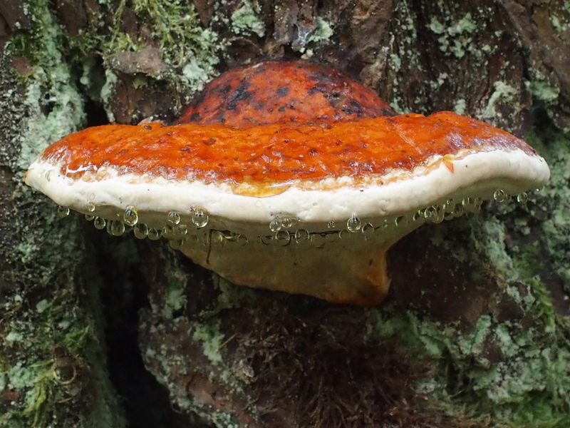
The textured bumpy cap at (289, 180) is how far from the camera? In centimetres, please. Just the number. 21
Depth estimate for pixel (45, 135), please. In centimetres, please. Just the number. 31
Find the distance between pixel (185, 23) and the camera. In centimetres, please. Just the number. 31
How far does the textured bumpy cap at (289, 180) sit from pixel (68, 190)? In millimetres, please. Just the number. 65
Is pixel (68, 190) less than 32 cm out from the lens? yes
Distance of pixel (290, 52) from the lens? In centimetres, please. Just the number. 30
